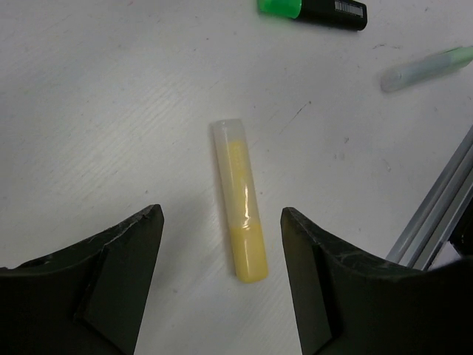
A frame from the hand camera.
Operator: If you crop this photo a little at a time from the top edge, which of the pale green marker near (442, 63) or the translucent yellow cylindrical marker near (229, 132) gets cut off first?
Robot: the pale green marker
Operator: If this photo were turned upside down, which would then appear lower in it: the pale green marker near (442, 63) or the translucent yellow cylindrical marker near (229, 132)?
Robot: the pale green marker
Operator: Slicing the image top to bottom at a point between the translucent yellow cylindrical marker near (229, 132) and the pale green marker near (442, 63), would the pale green marker near (442, 63) be in the right or left half?
Robot: right
Operator: For an arm entering from the left edge of the camera's view, which of the pale green marker near (442, 63) or the translucent yellow cylindrical marker near (229, 132) is first in line?
Robot: the translucent yellow cylindrical marker
